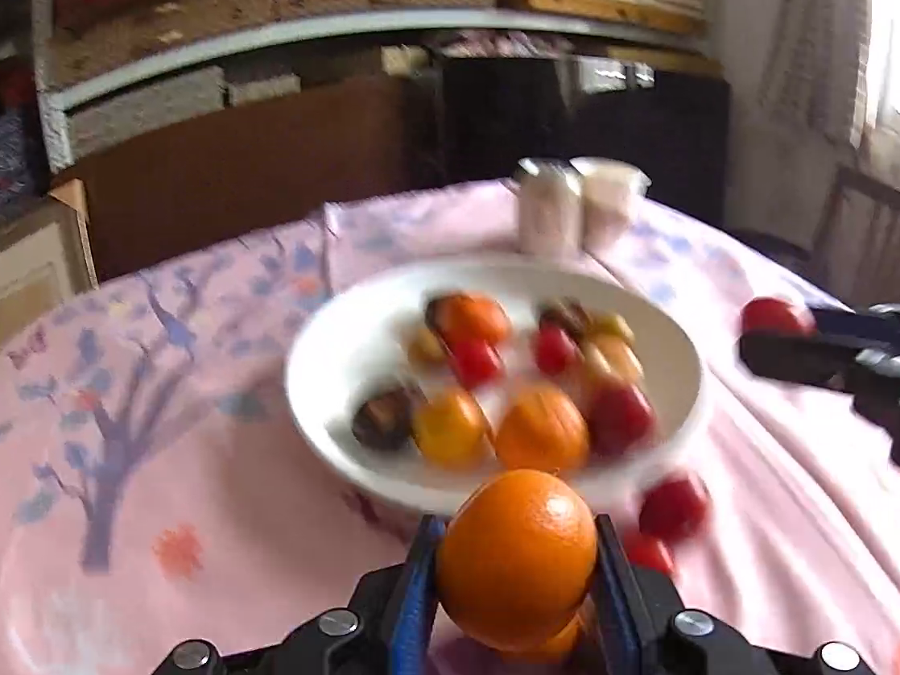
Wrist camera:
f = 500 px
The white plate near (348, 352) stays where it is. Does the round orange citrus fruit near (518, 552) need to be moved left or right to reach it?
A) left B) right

A

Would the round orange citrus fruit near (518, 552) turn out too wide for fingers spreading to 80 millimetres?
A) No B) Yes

A

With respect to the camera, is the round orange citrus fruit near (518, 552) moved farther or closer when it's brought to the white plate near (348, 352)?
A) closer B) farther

B

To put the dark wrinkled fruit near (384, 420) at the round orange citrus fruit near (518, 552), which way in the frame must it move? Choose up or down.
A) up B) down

B

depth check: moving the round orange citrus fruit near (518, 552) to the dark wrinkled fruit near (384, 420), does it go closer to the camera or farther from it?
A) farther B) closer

A

